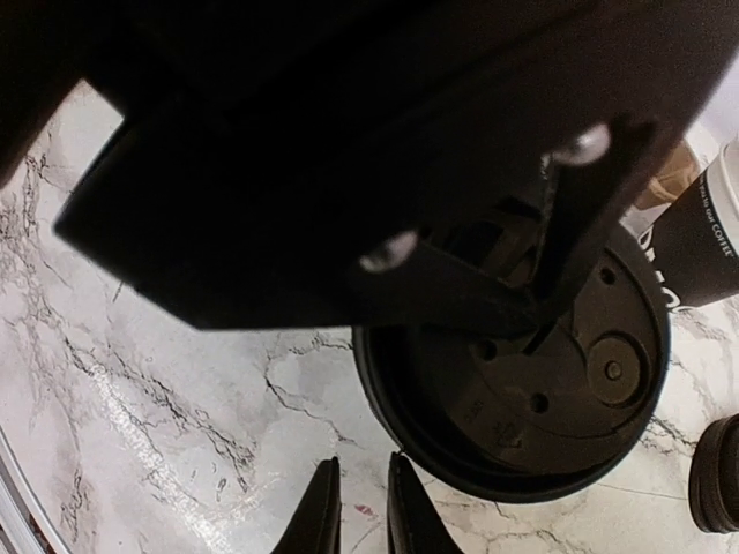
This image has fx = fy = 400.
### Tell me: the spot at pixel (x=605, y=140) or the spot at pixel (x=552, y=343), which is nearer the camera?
The spot at pixel (x=605, y=140)

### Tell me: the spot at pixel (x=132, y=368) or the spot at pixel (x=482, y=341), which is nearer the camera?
The spot at pixel (x=482, y=341)

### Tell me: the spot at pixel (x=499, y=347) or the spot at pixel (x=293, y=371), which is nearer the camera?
The spot at pixel (x=499, y=347)

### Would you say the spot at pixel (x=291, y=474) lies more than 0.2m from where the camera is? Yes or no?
No

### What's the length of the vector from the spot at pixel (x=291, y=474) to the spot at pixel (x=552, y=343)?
About 0.143m

